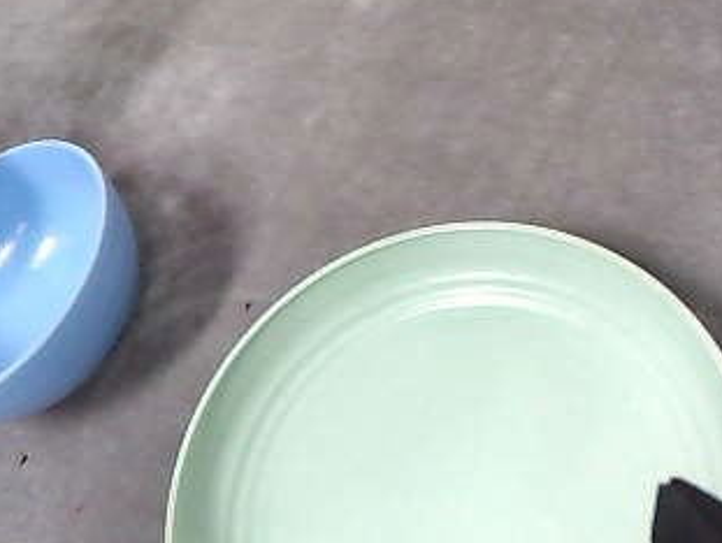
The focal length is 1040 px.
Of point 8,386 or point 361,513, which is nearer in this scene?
point 361,513

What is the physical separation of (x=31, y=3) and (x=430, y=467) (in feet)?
1.36

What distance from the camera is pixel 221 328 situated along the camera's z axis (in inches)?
17.43

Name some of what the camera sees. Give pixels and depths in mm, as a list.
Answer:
- bowl (8, 291): 486 mm
- plate (460, 509): 362 mm

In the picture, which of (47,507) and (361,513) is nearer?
(361,513)

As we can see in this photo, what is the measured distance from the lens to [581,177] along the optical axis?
1.350 ft

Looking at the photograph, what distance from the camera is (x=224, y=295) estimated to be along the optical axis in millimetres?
451

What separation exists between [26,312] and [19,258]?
0.089 ft

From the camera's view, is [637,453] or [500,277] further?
[500,277]

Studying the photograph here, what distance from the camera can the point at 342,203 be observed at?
1.484 feet

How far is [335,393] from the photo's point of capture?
39.7 centimetres

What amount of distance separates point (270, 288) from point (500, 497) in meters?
0.14

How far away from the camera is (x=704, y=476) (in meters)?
0.33

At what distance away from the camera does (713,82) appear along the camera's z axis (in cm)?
41.0

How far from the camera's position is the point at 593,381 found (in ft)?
1.21

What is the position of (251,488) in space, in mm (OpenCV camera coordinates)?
(-40, 81, 386)

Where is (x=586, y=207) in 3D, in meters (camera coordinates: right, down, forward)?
(0.085, -0.024, 0.405)

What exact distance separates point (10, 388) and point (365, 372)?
0.459 ft
